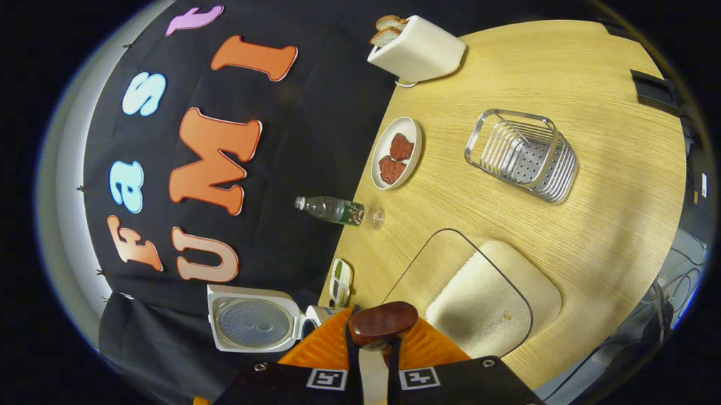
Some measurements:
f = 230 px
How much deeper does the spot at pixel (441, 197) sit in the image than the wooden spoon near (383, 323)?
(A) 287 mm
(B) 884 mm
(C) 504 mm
A
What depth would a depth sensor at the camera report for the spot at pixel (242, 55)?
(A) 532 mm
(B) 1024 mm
A
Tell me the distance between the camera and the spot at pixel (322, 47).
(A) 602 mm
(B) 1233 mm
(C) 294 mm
A
